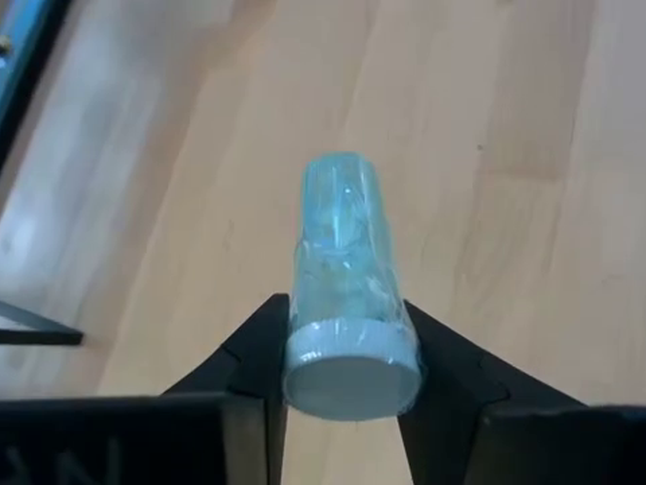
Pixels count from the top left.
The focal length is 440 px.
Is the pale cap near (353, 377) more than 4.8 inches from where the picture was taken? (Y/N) N
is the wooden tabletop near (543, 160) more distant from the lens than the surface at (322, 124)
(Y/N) N
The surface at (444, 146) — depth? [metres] 0.280 metres
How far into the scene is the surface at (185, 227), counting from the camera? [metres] 0.339 metres
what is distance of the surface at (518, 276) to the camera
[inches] 9.6 inches
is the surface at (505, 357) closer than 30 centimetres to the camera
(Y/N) Y
